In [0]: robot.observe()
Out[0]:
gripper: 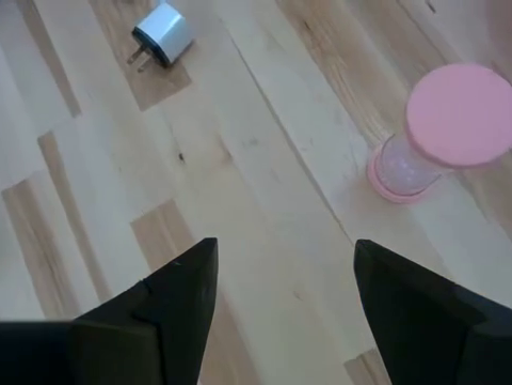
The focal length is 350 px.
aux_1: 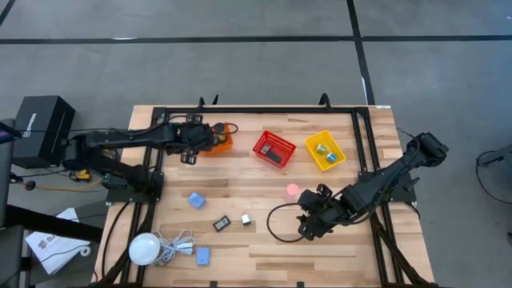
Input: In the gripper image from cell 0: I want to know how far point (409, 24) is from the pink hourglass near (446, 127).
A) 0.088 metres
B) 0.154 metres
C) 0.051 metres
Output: B
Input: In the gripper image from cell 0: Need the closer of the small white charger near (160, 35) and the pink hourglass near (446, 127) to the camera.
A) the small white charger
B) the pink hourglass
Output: B
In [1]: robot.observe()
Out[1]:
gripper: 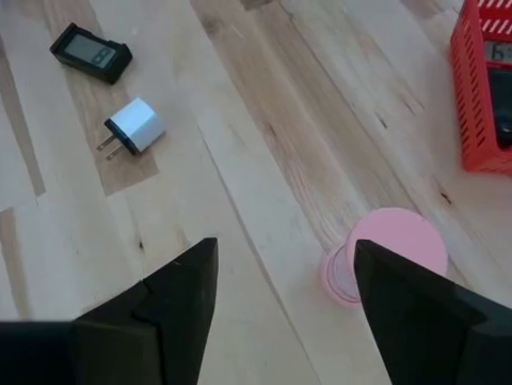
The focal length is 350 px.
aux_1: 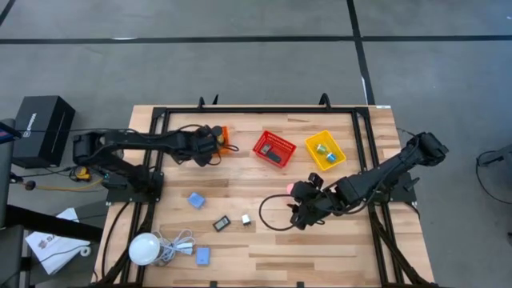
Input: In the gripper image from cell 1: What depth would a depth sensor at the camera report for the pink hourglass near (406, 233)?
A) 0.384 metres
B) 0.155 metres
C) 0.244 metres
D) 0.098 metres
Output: B
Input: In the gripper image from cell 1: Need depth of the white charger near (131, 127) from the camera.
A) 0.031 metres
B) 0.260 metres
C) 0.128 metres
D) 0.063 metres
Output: B
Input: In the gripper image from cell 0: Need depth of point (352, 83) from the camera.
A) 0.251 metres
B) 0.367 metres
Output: A
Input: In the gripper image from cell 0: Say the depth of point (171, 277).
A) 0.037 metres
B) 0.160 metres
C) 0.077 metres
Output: C
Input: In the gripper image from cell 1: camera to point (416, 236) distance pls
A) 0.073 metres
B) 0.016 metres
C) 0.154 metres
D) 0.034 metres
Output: C
